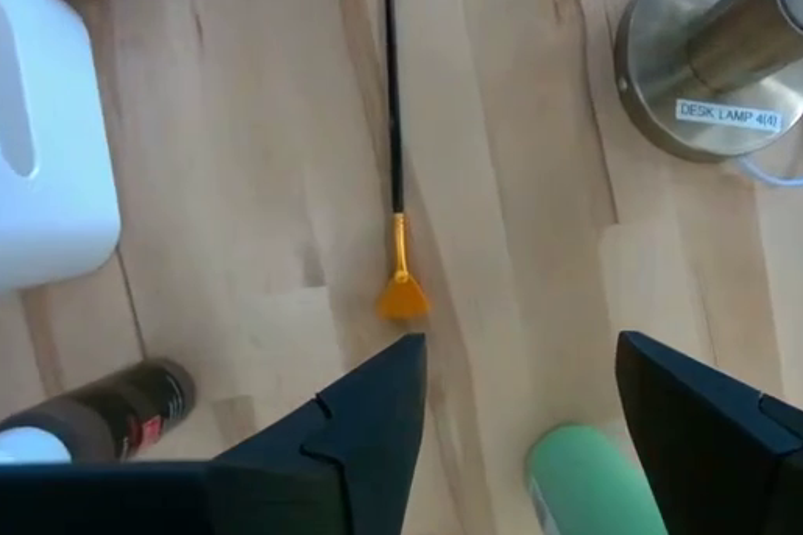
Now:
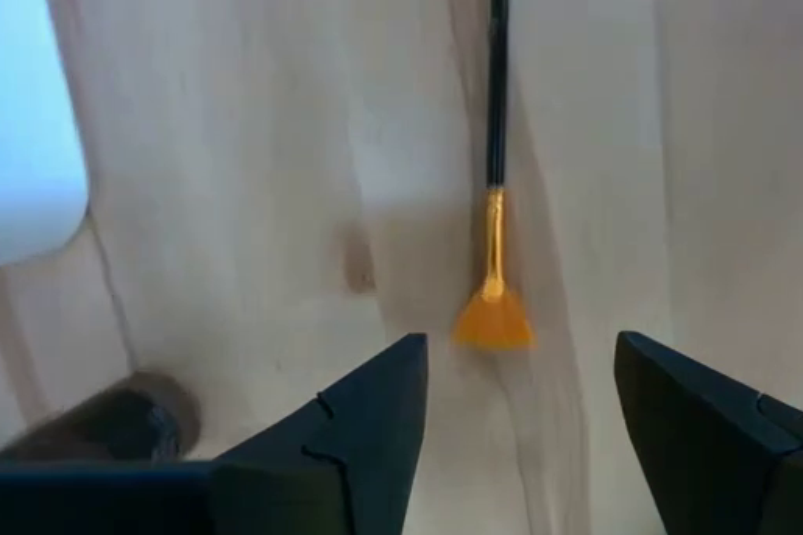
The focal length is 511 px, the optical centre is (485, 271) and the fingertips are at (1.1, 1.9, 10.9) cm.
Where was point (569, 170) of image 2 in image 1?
[443, 202]
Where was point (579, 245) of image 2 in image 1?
[453, 247]
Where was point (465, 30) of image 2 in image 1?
[374, 123]
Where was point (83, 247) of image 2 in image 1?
[110, 271]
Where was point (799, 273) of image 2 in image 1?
[584, 259]
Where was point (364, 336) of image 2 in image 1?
[317, 316]
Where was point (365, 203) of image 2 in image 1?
[316, 228]
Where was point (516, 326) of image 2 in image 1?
[418, 302]
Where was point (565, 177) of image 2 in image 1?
[440, 206]
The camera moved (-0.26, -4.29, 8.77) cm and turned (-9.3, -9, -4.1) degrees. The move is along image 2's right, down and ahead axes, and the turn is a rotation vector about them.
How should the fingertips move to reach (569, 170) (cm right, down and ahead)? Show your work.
Match in image 1: (443, 202)
Lens distortion: small
Without the rotation = (443, 202) rotated by (9.3, 9, 4.1) degrees = (532, 115)
Parallax in y = 115 - 170 = -55 px
Pixels from centre = 115 - 271 = -156 px
Depth = (focal length × move down - pixels from centre × move ahead) / parallax = (511 × (-4.29) - (-156) × 8.77) / (-55) = (-2192.19 - (-1368.12)) / (-55) = -824.07 / (-55) = 15.0 cm
Right of the camera = (x - centre x) × depth / focal length = (569 - 485) × 15.0 / 511 = 2.5 cm
Down from the camera = (y - centre y) × depth / focal length = (170 - 271) × 15.0 / 511 = -3.0 cm
Offset = (right, down, depth) - fingertips = (2.5, -3.0, 15.0) - (1.1, 1.9, 10.9) = (1.4, -4.9, 4.1) cm
Between the fingers? no
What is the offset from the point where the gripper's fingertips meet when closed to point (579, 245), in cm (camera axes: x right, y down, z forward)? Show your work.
Match in image 1: (453, 247)
Lens distortion: small
Without the rotation = (453, 247) rotated by (9.3, 9, 4.1) degrees = (539, 163)
Parallax in y = 163 - 245 = -82 px
Pixels from centre = 163 - 271 = -108 px
Depth = (focal length × move down - pixels from centre × move ahead) / parallax = (511 × (-4.29) - (-108) × 8.77) / (-82) = (-2192.19 - (-947.16)) / (-82) = -1245.03 / (-82) = 15.2 cm
Right of the camera = (x - centre x) × depth / focal length = (579 - 485) × 15.2 / 511 = 2.8 cm
Down from the camera = (y - centre y) × depth / focal length = (245 - 271) × 15.2 / 511 = -0.8 cm
Offset = (right, down, depth) - fingertips = (2.8, -0.8, 15.2) - (1.1, 1.9, 10.9) = (1.7, -2.7, 4.3) cm
Between the fingers? no
